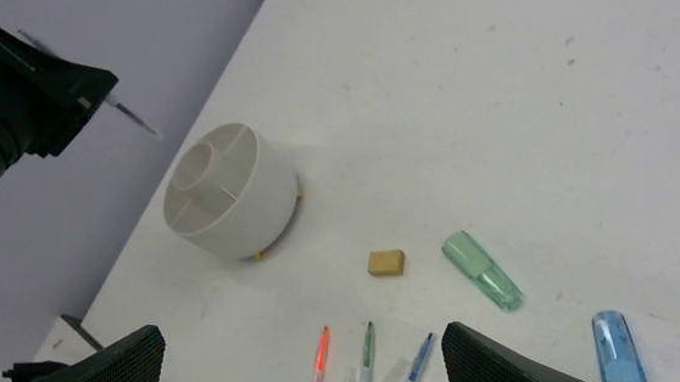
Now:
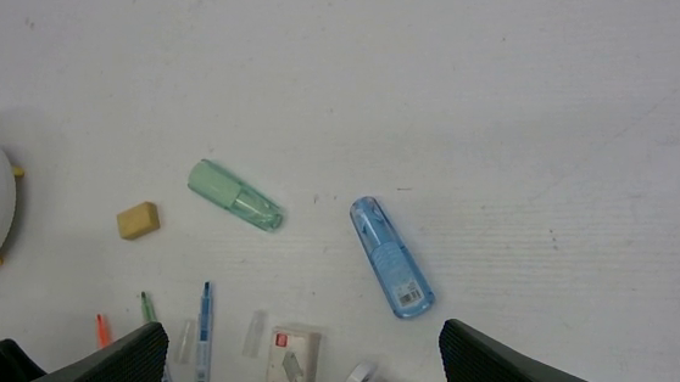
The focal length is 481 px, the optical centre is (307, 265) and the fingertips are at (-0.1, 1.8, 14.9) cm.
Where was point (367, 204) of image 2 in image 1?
[613, 319]
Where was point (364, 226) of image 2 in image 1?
[604, 337]
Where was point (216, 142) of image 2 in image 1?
[477, 220]
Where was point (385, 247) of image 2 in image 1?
[621, 363]
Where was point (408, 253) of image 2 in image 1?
[644, 377]
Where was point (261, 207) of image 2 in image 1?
[504, 287]
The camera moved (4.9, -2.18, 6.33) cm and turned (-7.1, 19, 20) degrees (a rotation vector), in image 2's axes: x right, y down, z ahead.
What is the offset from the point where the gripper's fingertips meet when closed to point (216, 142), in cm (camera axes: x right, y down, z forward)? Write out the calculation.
In image 1: (477, 220)
Lens distortion: small
Without the rotation = (477, 220) rotated by (7.1, -19, -20) degrees = (281, 136)
Shift in x = 281 - 216 = 65 px
Pixels from centre = 281 - 307 = -26 px
Depth = (focal length * move right - pixels from centre * move ahead) / shift = (481 * 4.9 - (-26) * 6.33) / 65 = (2356.9 - (-164.58)) / 65 = 2521.48 / 65 = 38.8 cm
Right of the camera = (x - centre x) * depth / focal length = (216 - 307) * 38.8 / 481 = -7.3 cm
Down from the camera = (y - centre y) * depth / focal length = (142 - 265) * 38.8 / 481 = -9.9 cm
From the fingertips = (right, down, depth) - fingertips = (-7.3, -9.9, 38.8) - (-0.1, 1.8, 14.9) = (-7.2, -11.7, 23.9) cm
Between the fingers? no
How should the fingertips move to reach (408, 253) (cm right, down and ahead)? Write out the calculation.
In image 1: (644, 377)
Lens distortion: too large to triangulate
Depth by eye: about 30.6 cm
Right of the camera = (x - centre x) * depth / focal length = (408 - 307) * 30.6 / 481 = 6.4 cm
Down from the camera = (y - centre y) * depth / focal length = (253 - 265) * 30.6 / 481 = -0.8 cm
From the fingertips = (right, down, depth) - fingertips = (6.4, -0.8, 30.6) - (-0.1, 1.8, 14.9) = (6.5, -2.6, 15.7) cm
Between the fingers? no
